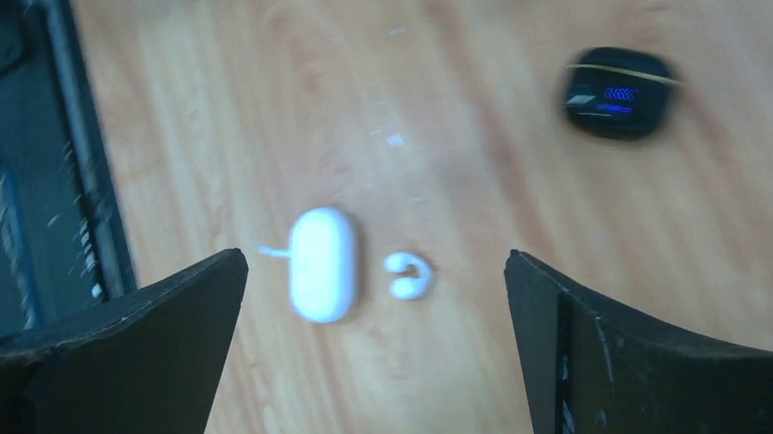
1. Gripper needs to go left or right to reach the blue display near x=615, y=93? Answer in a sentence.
The blue display near x=615, y=93 lies to the gripper's right.
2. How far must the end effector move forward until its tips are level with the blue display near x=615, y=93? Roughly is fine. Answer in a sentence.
The fingertips would draw even with the blue display near x=615, y=93 after a forward move of 100 millimeters.
